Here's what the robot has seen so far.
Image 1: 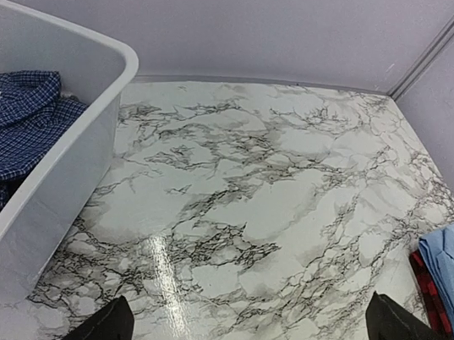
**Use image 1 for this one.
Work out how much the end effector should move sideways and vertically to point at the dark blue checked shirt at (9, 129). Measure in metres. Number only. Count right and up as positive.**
-0.249, 0.030

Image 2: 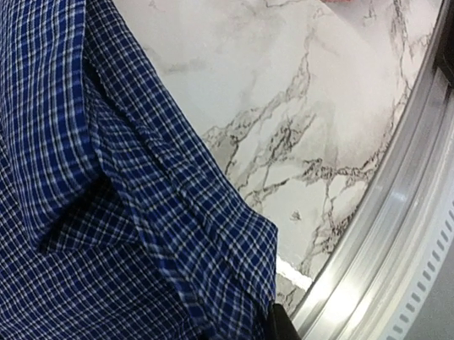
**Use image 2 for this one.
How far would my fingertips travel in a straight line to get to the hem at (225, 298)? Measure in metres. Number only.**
0.014

